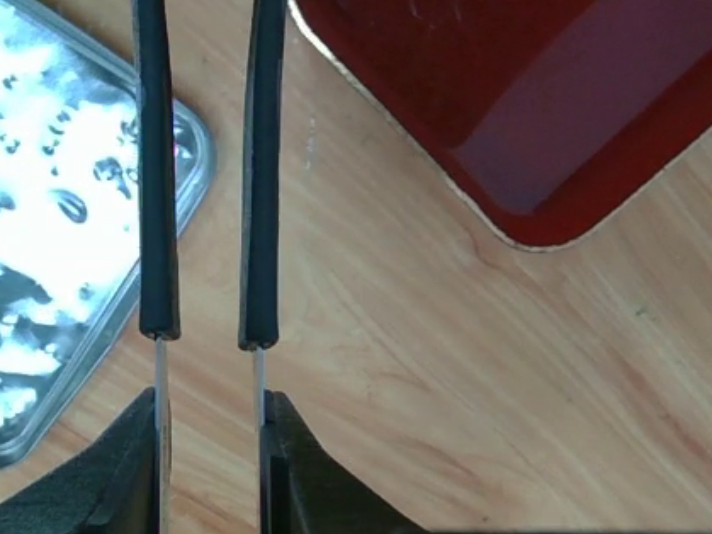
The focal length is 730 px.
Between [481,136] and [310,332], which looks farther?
[310,332]

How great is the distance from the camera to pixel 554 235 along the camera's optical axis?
31.2cm

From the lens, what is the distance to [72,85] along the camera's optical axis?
0.252m

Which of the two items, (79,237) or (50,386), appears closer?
(79,237)

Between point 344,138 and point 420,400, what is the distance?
13.6 cm

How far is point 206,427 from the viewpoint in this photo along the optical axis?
0.332m

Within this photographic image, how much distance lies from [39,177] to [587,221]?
21.5 centimetres

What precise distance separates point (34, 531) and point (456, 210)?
259mm

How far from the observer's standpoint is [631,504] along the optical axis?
0.421m

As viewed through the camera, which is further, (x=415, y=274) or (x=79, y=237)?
(x=415, y=274)

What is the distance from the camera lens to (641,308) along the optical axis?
36.1 centimetres

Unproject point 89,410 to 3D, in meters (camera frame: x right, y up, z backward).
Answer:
(-0.120, -0.065, -0.314)

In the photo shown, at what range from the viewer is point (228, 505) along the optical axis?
1.167 feet

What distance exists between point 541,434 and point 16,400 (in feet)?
0.838

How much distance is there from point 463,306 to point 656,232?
9.0 cm

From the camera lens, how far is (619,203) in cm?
30.8

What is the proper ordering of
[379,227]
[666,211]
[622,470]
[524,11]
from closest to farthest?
[524,11] → [379,227] → [666,211] → [622,470]

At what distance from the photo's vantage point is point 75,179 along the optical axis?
0.267 meters

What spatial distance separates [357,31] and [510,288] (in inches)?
5.29

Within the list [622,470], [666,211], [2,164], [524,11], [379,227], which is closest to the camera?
[2,164]

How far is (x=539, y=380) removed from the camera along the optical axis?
36.6 centimetres

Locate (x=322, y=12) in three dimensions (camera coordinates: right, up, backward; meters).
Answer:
(-0.013, 0.089, -0.263)

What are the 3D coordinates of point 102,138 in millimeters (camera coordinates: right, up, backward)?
(-94, 48, -263)
